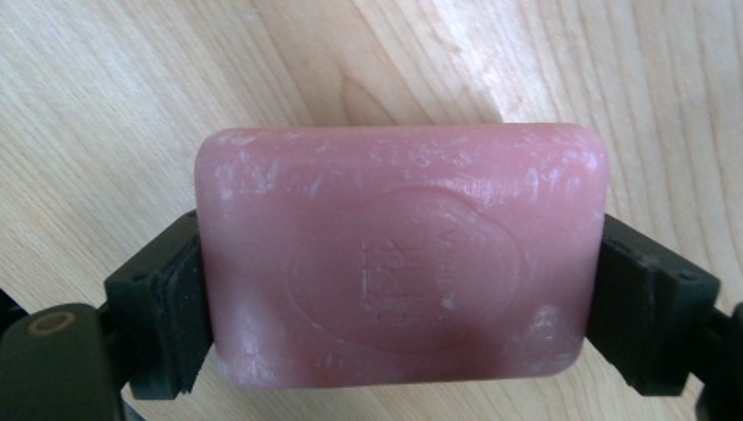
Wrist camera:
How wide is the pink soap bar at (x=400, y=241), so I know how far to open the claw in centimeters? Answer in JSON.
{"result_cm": 4.7}
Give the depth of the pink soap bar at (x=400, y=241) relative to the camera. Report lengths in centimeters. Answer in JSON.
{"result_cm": 6.5}
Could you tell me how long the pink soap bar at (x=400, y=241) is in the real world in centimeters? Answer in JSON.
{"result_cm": 7.2}
